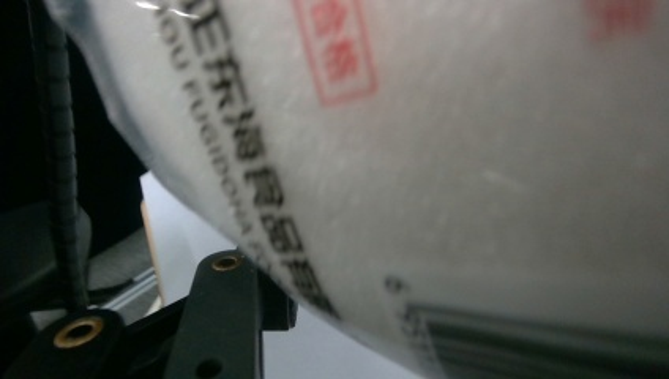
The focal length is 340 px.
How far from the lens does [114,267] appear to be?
120.8 centimetres

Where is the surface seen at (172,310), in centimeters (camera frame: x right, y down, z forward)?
(-3.7, 2.7, 7.8)

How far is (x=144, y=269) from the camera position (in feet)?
3.952

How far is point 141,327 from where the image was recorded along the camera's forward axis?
2.82 inches

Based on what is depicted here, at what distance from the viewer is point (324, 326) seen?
0.195 m

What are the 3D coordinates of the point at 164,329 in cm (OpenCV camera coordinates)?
(-3.7, 3.1, 7.5)

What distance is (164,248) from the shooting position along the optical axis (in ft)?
0.921

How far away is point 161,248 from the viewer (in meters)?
0.282

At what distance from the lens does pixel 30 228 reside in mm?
209

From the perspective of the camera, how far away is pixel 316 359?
0.184 m

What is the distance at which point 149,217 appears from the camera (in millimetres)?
318
